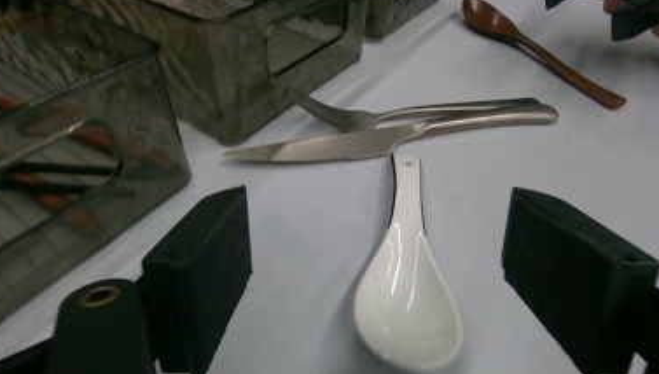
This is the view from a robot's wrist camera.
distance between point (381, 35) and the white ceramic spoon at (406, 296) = 25 centimetres
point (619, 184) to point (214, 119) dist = 25 centimetres
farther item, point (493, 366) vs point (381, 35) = point (381, 35)
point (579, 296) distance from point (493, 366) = 10 centimetres
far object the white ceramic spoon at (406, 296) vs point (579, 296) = the white ceramic spoon at (406, 296)
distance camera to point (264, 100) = 23 centimetres
